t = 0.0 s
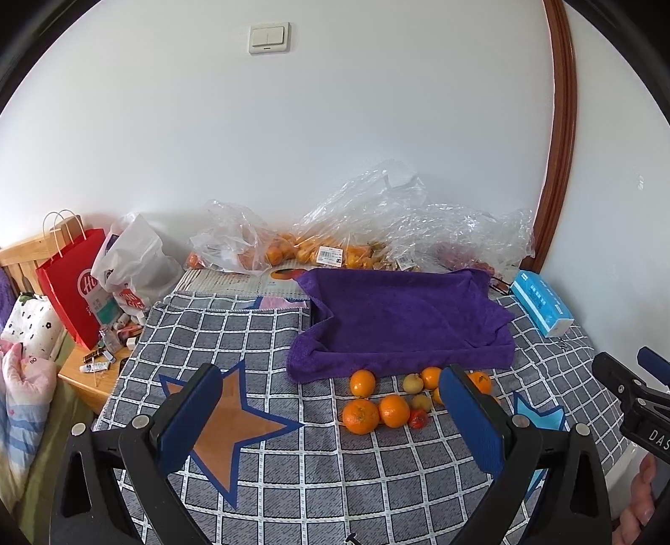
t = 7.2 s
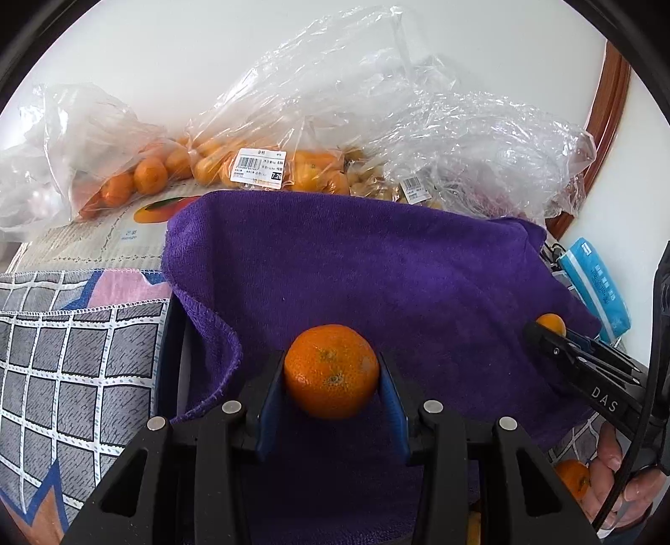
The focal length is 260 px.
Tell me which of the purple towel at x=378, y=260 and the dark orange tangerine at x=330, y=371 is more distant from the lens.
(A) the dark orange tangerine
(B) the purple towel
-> B
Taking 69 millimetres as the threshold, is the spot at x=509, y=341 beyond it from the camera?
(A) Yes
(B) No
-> A
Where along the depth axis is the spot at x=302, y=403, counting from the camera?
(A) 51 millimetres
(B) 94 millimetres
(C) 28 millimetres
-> B
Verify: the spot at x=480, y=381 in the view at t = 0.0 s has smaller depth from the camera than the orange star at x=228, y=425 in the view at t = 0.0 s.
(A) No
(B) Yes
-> A
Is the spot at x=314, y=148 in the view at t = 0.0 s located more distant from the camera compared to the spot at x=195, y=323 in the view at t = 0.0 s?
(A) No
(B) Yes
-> B
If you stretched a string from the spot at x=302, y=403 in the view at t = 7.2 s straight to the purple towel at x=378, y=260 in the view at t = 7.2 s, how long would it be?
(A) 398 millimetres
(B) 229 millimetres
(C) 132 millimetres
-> C
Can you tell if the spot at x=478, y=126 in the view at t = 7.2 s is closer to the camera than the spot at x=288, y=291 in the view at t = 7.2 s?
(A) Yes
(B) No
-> B
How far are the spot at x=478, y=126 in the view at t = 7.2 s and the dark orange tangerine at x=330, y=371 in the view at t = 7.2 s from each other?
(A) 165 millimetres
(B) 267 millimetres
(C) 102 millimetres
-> B
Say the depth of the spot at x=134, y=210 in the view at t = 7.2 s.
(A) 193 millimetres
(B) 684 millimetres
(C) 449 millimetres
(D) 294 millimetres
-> A
